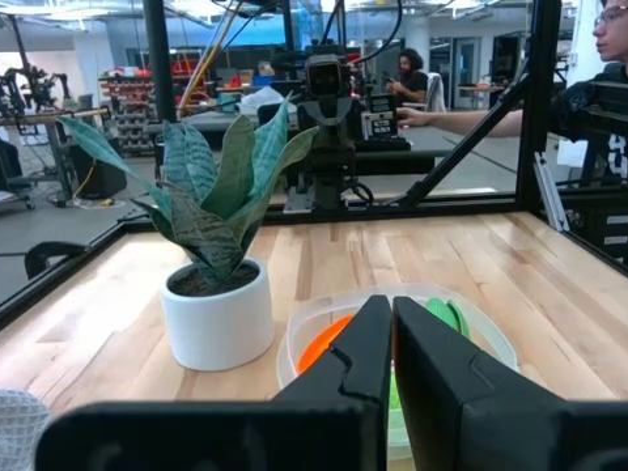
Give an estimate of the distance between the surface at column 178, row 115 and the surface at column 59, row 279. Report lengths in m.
Around 0.609 metres.
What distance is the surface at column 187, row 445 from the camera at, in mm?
36 millimetres.
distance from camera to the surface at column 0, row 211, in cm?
Around 365.8 centimetres.
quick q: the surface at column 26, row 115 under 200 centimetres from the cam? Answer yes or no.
no
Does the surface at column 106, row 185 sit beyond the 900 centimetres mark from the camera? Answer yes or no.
no
